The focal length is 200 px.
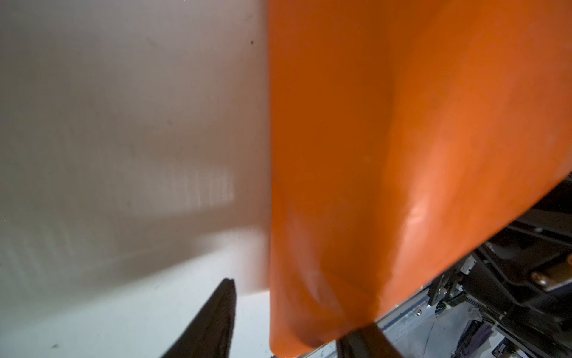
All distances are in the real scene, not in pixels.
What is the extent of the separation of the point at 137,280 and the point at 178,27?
0.353 ft

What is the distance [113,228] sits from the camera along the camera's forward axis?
0.09m

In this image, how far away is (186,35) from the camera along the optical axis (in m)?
0.07

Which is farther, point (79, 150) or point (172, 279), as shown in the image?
point (172, 279)

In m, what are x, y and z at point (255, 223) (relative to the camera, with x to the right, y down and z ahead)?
(-0.019, 0.025, 0.121)

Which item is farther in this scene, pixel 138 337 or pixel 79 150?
pixel 138 337

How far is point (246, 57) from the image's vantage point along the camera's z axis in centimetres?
8.8

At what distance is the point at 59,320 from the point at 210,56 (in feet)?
0.41

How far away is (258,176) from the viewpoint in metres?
0.11

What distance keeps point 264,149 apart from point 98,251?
85mm

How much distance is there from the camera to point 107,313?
9.7 centimetres

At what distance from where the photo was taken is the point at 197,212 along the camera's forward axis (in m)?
0.10

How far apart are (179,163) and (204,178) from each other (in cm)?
1.3

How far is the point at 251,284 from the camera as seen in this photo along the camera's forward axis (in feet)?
0.44

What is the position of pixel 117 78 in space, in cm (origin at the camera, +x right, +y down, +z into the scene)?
(-6.0, -3.3, 7.1)

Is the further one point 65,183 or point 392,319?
point 392,319

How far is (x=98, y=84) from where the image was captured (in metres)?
0.07

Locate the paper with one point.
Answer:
(386, 155)
